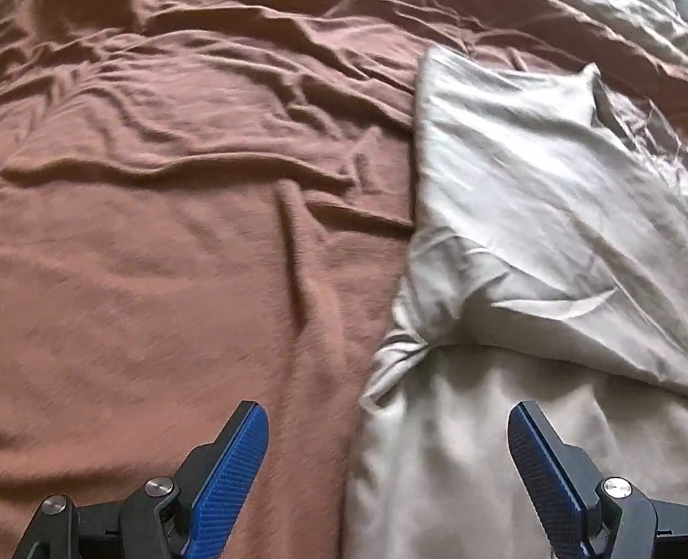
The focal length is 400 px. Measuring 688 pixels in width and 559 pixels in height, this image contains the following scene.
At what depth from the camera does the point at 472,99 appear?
31.1cm

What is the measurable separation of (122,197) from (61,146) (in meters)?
0.094

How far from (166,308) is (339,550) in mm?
130

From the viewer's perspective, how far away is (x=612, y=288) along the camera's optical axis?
0.202 m

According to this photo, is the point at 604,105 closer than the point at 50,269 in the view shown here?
No

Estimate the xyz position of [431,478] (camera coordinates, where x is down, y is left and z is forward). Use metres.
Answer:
(0.078, -0.033, 0.139)

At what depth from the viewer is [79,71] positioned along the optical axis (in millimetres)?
294

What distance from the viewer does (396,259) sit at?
0.212 metres

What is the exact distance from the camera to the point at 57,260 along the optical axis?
7.03 inches

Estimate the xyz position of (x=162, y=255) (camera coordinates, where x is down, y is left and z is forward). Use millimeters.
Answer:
(-13, 95, 193)

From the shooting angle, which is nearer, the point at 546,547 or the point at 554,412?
the point at 546,547

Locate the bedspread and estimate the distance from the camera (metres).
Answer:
(122, 239), 0.195 metres

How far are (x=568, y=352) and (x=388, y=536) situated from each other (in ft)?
0.412

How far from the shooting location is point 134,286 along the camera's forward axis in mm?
179

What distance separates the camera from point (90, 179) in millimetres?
215

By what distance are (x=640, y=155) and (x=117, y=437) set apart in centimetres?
53.1

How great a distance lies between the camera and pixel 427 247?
0.193 meters

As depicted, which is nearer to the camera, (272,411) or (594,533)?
(594,533)
